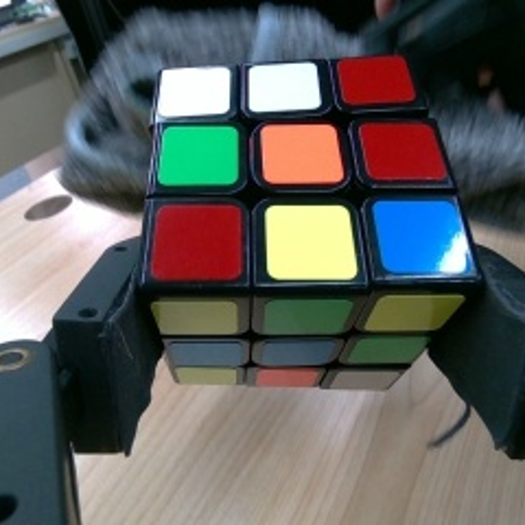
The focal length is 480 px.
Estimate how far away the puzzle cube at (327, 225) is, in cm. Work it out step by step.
Physical span ≈ 5.8 cm
Edge pixels: (142, 235), (461, 218)
Span in the image = √((461 − 142)² + (235 − 218)²) = 319 px
Depth = focal length × physical span ÷ span in the image = 480 × 5.8 ÷ 319 = 8.7 cm
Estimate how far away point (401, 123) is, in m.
0.096
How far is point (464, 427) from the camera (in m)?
0.191
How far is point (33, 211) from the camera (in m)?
0.473
